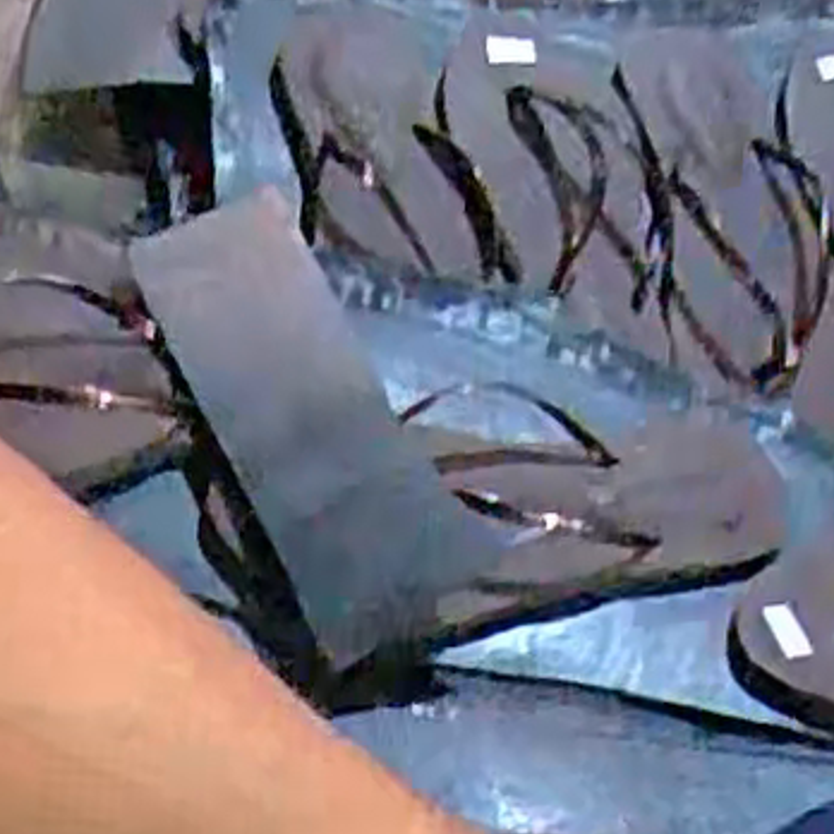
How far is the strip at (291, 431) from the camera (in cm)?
68.8
